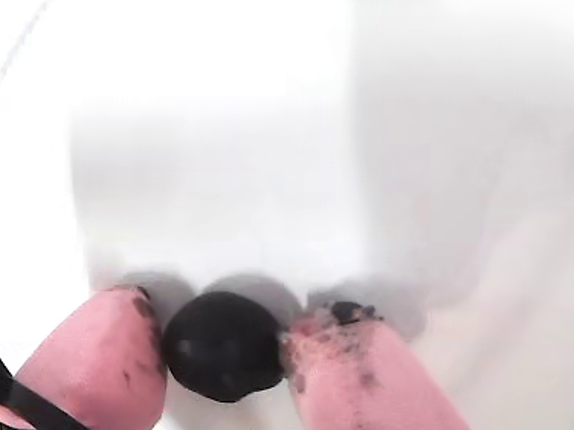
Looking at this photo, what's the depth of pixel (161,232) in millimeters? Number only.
124
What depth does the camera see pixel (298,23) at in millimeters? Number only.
121
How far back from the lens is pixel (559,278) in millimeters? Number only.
132
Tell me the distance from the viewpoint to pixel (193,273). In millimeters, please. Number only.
125
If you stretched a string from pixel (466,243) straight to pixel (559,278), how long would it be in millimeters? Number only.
24
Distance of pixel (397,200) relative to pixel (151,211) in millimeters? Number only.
58
